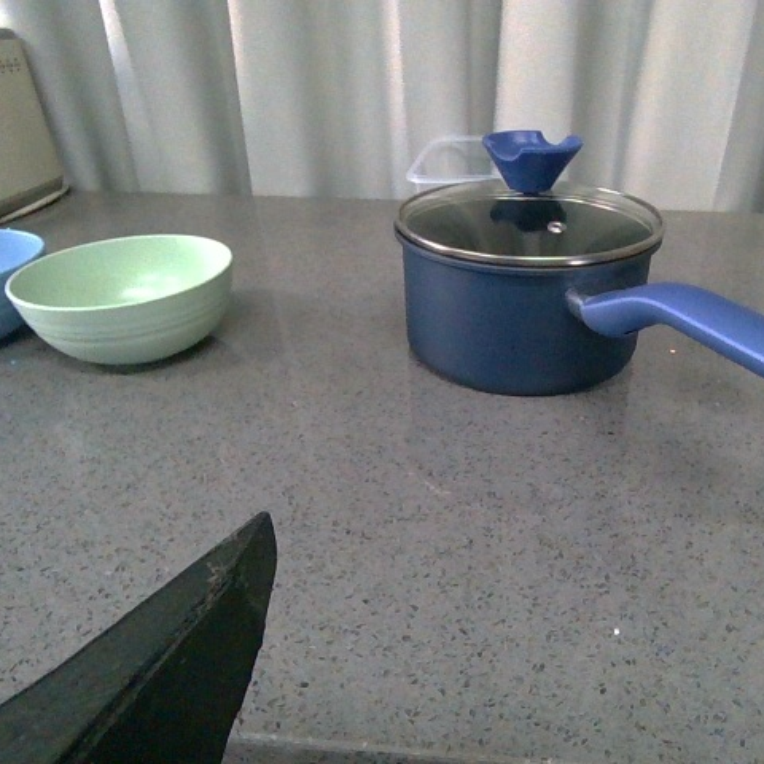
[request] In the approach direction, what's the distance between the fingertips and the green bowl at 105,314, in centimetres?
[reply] roughly 26.4 cm
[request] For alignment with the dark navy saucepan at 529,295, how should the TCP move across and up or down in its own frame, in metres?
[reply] 0.023 m to the right; 0.061 m down
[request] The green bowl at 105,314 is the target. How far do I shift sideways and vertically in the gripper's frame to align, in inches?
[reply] 8.8 in to the left; 3.0 in down
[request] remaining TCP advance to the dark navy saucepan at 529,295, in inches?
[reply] roughly 10.1 in
